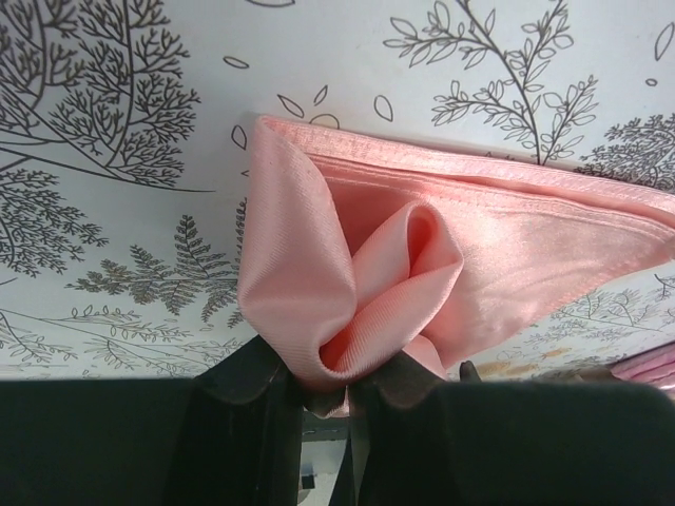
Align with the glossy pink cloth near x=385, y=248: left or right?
I'm going with right.
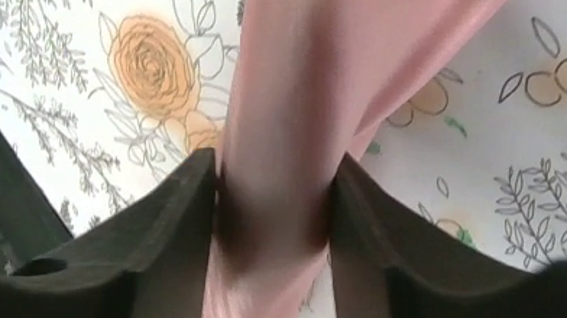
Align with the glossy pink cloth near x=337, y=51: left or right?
I'm going with right.
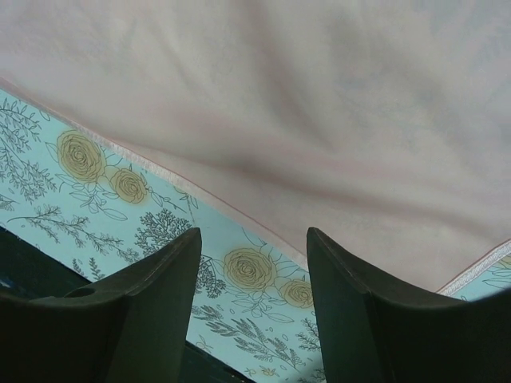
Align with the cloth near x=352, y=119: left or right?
I'm going with right.
